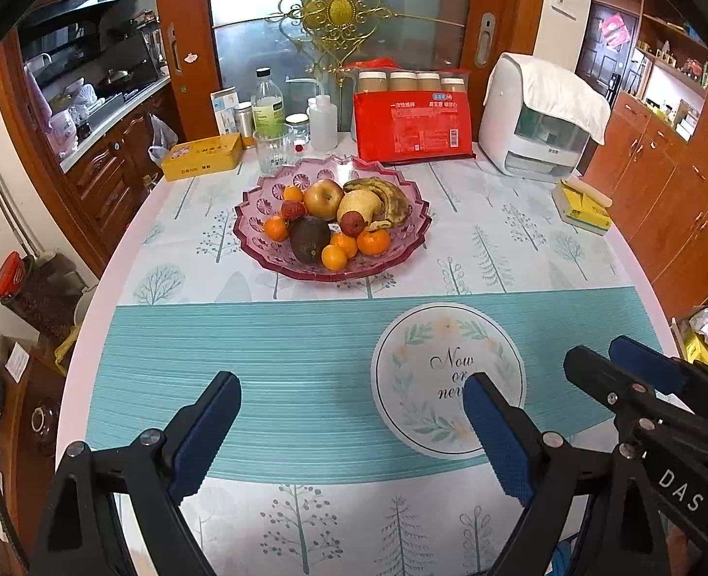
From the lens, the yellow box at (581, 205) is about 49.7 centimetres away.
Between the spot at pixel (145, 152) and the yellow tin at (201, 156), the one that lies farther from the camera is the spot at pixel (145, 152).
The actual distance between the dark avocado at (308, 237) and the brown-spotted banana at (388, 197) is close to 13.2 centimetres.
Along the camera's viewing axis, the brown-spotted banana at (388, 197) is 42.2 centimetres out.
The 3D distance between the yellow box at (581, 205) and the spot at pixel (169, 266) comes to 81.4 centimetres.
When the dark avocado at (308, 237) and the white appliance at (540, 119) are compared by camera distance, the farther is the white appliance.
